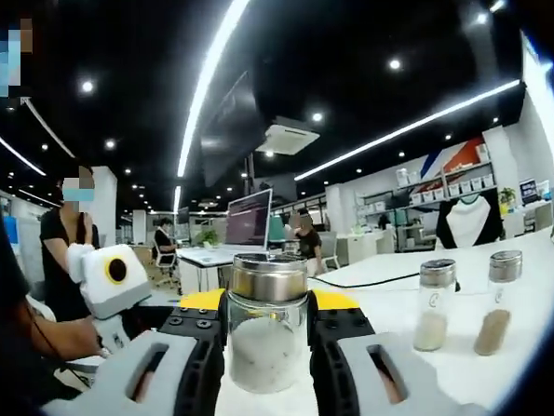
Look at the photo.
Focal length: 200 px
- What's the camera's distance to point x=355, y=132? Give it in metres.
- Depth: 3.712 m.
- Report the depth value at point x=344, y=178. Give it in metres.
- Estimated at 5.719 m.
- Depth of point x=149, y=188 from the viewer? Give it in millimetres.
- About 5416 mm.
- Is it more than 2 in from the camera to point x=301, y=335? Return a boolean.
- True
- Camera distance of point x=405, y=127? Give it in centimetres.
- Looks like 288.5 cm.
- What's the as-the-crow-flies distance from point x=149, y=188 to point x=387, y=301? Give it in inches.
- 265.6 in or so.
